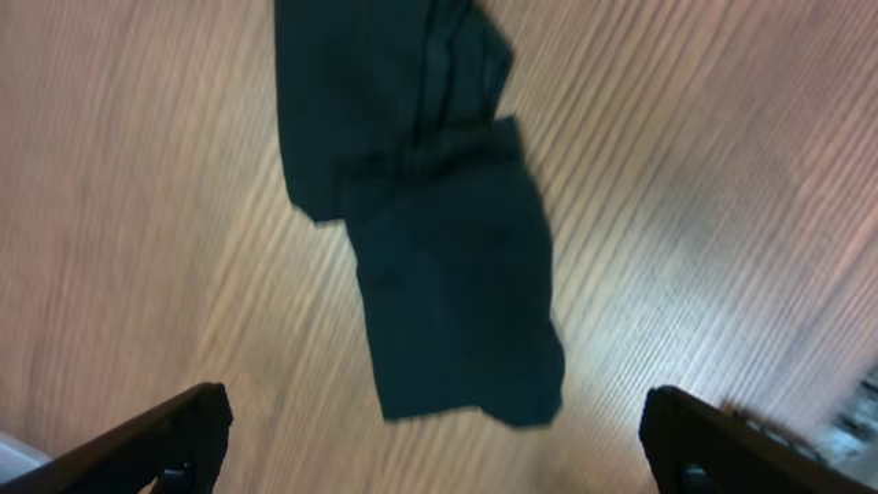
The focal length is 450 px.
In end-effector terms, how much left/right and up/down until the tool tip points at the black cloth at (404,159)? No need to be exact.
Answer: left by 2cm / up by 0cm
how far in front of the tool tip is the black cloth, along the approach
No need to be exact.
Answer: about 22cm
